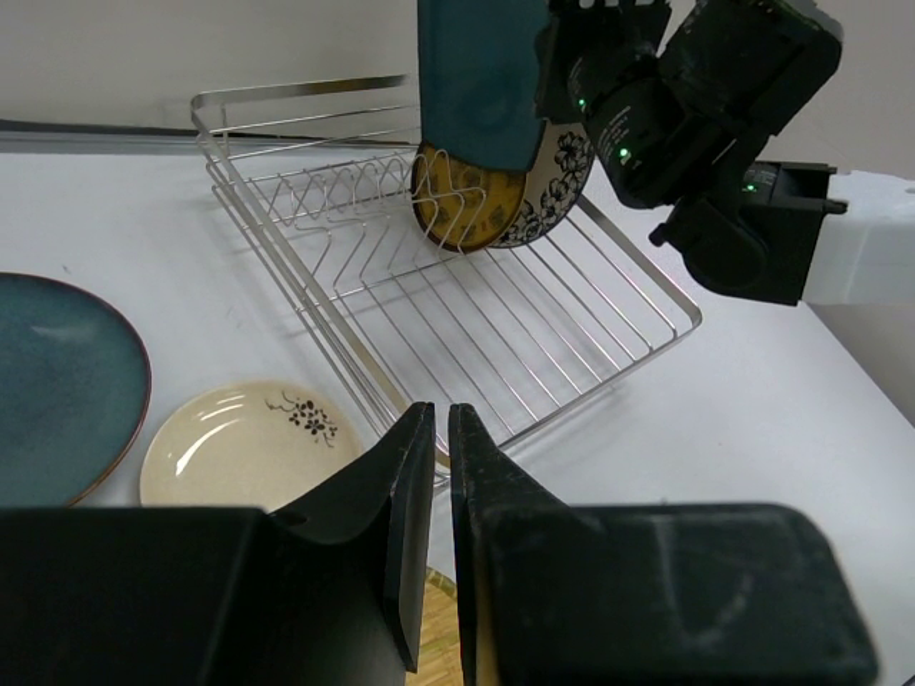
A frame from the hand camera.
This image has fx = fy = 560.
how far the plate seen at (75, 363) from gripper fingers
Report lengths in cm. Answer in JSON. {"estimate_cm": 37.6}
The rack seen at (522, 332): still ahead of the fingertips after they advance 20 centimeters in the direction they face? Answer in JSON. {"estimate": true}
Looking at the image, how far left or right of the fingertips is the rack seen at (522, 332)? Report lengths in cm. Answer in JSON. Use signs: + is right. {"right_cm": 6.9}
